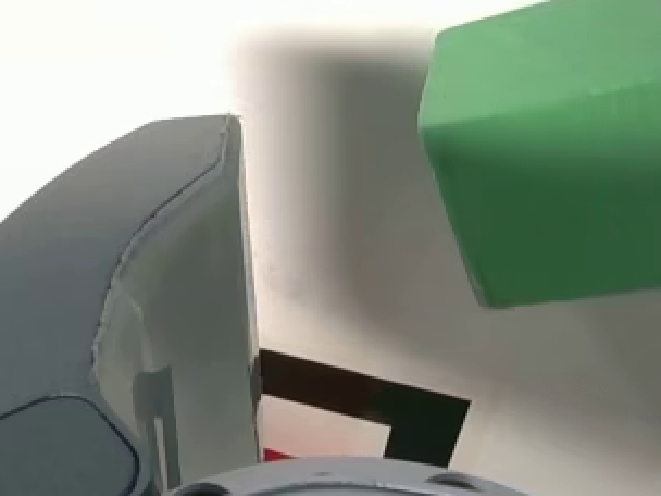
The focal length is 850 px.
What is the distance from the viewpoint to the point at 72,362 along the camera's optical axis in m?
0.078

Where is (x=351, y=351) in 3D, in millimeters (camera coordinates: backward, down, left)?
(-230, 27, -5)

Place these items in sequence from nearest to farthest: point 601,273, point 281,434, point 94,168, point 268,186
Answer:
1. point 94,168
2. point 601,273
3. point 268,186
4. point 281,434

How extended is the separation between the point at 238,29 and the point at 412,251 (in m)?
0.067

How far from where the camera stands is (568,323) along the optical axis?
21.0 cm

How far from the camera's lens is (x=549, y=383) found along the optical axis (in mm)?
223

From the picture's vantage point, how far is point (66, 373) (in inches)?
3.02

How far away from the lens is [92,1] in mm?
180

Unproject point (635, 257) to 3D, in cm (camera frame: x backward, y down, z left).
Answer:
(-14.1, 0.1, -4.8)

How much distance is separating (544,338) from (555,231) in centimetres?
8.0

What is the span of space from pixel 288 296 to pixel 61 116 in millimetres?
74

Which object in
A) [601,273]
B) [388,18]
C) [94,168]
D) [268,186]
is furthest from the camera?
[268,186]

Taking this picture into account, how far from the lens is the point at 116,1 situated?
0.179 m

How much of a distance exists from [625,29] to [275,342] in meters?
0.128

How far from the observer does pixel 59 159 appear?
0.685 ft

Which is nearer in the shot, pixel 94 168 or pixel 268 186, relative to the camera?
pixel 94 168

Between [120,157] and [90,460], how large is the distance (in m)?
0.048

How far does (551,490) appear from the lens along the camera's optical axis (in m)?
0.247

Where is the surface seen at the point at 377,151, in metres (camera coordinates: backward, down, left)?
(-0.191, -0.022, -0.010)

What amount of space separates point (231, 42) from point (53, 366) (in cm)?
11.7

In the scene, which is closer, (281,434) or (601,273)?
(601,273)

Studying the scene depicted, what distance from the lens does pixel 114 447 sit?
2.77 inches

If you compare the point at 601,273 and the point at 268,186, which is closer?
the point at 601,273
